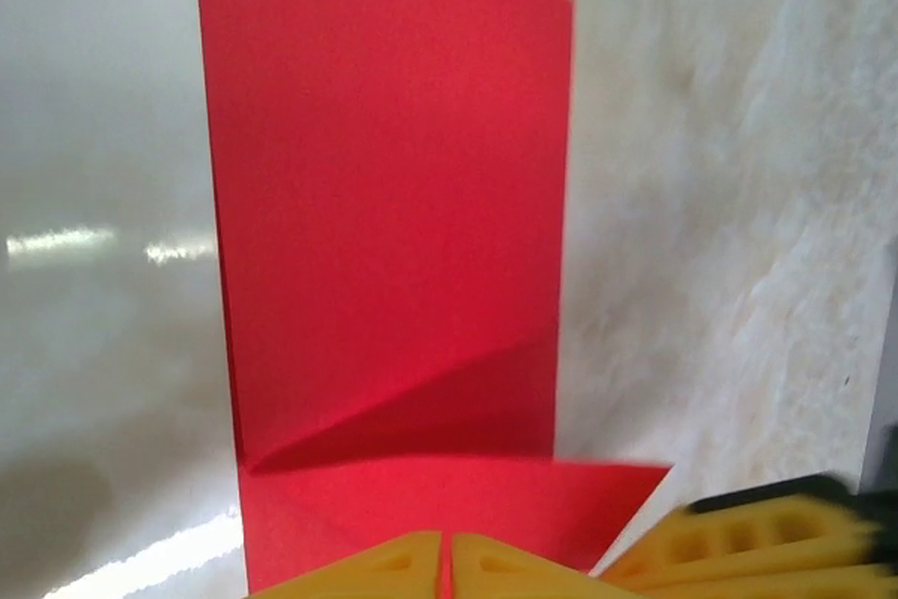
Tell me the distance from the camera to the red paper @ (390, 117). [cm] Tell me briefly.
The depth is 11.8 cm.
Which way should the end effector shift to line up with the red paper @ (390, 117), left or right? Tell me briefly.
From what I can see, left.
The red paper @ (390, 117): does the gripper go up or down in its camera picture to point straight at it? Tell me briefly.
The answer is up.
